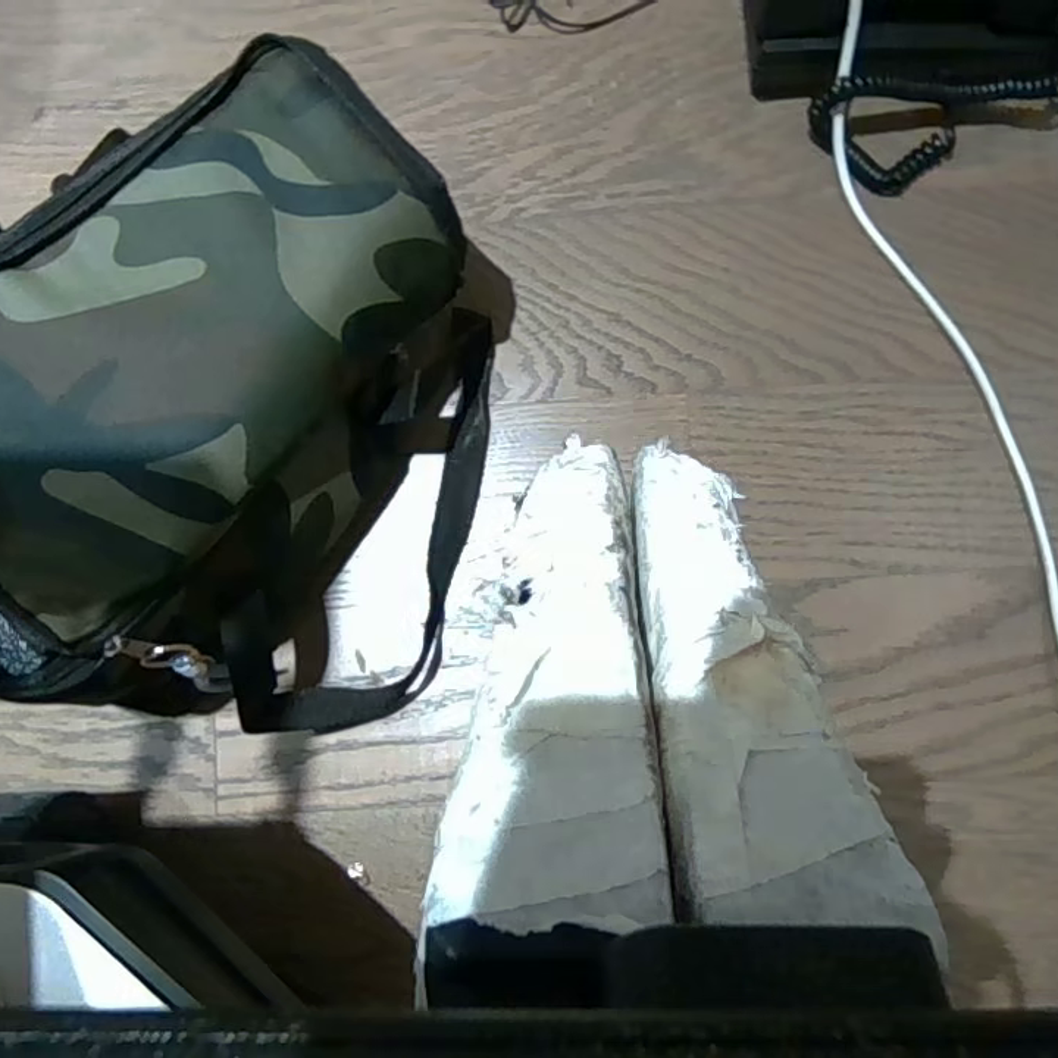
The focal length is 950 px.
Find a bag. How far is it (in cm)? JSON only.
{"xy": [156, 354], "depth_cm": 48.3}
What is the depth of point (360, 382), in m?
0.535
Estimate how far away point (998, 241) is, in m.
0.646
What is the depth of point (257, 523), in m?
0.525
